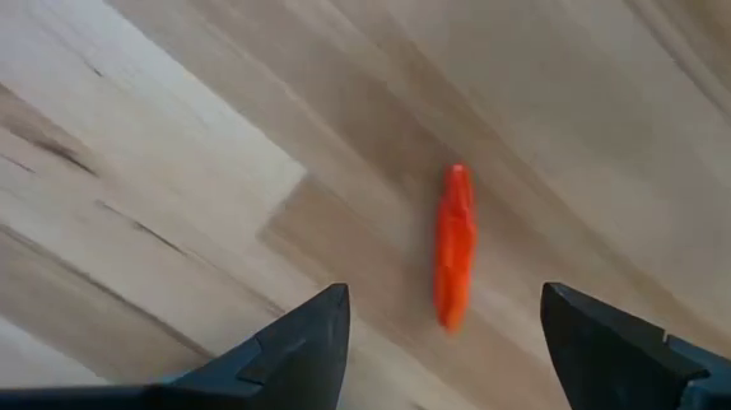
Q: What is the Euclidean distance from the gripper fingertips to the small red-orange pepper at (x=452, y=246)?
A: Distance is 3.1 cm.
